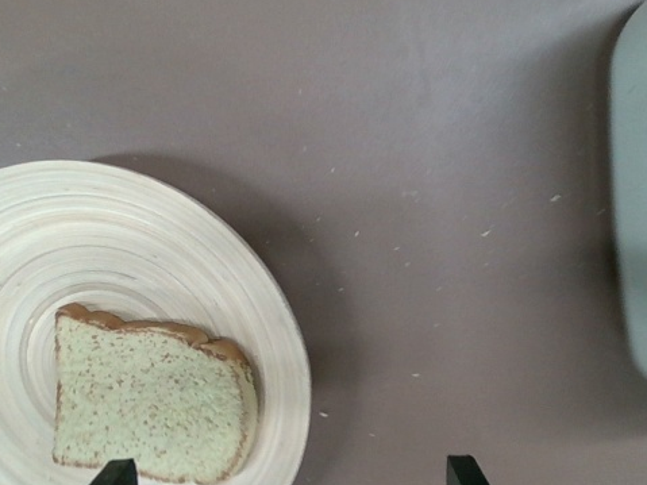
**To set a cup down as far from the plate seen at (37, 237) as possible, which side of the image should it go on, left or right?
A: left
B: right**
B

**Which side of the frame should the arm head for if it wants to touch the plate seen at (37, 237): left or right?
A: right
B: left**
B

